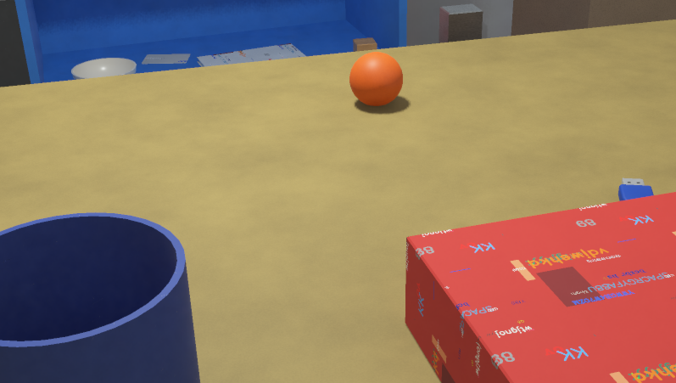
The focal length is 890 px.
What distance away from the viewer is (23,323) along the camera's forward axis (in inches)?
14.16

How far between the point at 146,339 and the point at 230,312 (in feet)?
0.44

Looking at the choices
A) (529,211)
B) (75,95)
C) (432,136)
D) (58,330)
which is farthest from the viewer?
(75,95)

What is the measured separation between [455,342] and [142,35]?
5.111 ft

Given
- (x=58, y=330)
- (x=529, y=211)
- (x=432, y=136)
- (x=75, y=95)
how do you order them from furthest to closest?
(x=75, y=95) → (x=432, y=136) → (x=529, y=211) → (x=58, y=330)

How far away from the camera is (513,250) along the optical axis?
15.02 inches

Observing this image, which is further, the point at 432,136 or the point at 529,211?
the point at 432,136

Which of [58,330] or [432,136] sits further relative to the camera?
[432,136]

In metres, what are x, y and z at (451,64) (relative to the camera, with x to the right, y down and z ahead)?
(0.095, -0.107, 0.744)

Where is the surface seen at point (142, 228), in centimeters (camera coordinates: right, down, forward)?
(-7.7, 1.5, 34.8)

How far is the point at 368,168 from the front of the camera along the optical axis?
1.863 feet

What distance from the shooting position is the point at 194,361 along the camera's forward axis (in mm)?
332

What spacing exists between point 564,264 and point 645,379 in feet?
0.25

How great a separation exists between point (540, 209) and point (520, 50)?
0.29 m

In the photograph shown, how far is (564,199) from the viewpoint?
523 millimetres

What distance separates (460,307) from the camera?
1.130ft

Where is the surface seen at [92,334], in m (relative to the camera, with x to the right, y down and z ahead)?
(-0.078, 0.045, 0.282)

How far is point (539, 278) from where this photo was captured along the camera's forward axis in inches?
14.25

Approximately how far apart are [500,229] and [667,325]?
90mm

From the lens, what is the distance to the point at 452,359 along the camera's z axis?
0.36 metres

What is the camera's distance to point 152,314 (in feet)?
0.97

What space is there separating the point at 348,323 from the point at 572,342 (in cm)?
12.5
